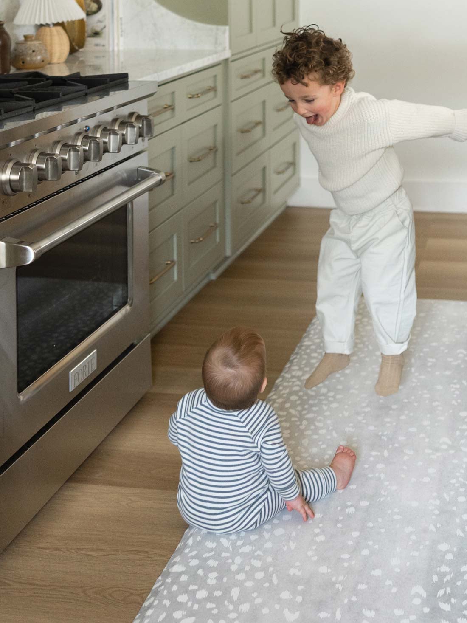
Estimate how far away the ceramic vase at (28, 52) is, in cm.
260.9
